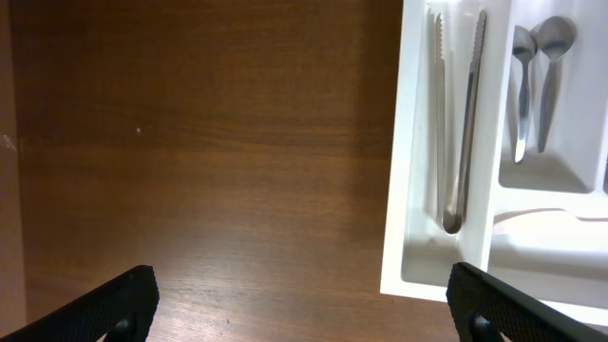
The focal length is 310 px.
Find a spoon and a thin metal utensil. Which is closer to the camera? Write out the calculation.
Spoon: pixel (524, 43), depth ≈ 30.2 cm
Thin metal utensil: pixel (454, 218), depth ≈ 33.4 cm
Compare the depths: 30.2 < 33.4
Answer: spoon
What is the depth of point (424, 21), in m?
0.324
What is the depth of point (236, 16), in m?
0.371
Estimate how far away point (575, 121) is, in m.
0.287
